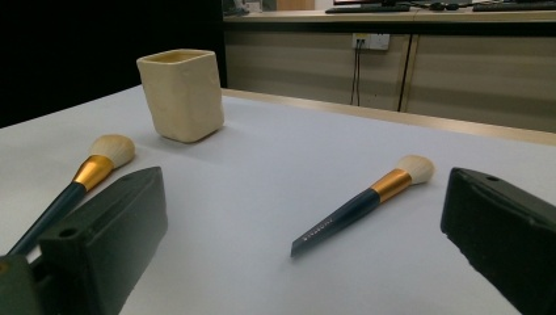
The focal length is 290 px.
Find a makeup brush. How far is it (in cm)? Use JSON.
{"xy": [413, 169], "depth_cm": 27.6}
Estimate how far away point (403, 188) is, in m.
0.267
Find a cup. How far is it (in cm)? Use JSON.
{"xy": [180, 79], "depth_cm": 34.0}
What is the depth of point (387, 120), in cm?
47.6
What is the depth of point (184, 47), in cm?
120.6
